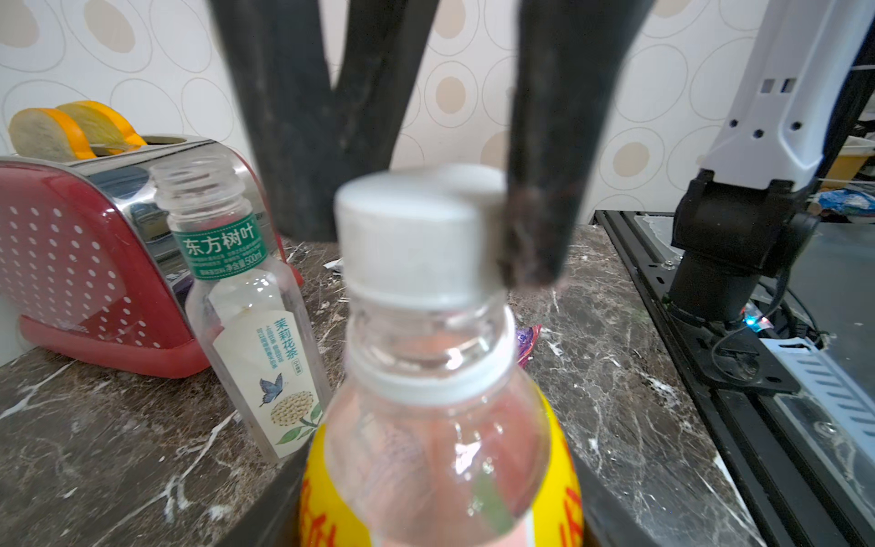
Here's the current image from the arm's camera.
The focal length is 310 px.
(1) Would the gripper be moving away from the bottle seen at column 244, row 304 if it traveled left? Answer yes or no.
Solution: No
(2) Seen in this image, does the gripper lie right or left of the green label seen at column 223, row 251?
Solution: right
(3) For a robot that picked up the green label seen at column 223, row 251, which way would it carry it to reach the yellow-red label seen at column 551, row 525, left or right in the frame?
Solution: right
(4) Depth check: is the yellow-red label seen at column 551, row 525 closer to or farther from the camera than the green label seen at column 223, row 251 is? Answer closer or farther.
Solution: closer
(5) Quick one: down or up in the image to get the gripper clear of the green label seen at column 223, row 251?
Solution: down
